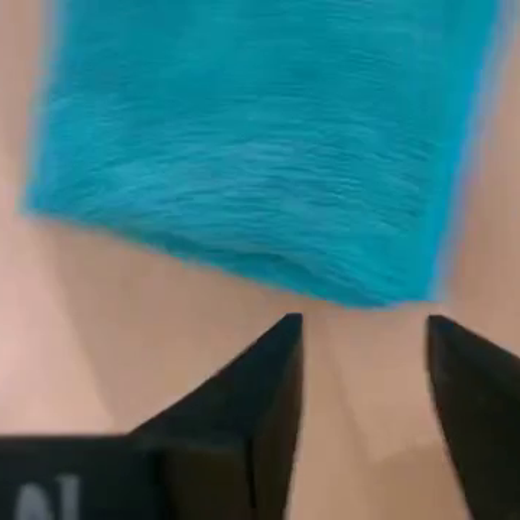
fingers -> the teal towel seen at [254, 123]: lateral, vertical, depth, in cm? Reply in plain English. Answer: 3.5 centimeters to the left, 4.3 centimeters up and 6.9 centimeters forward.
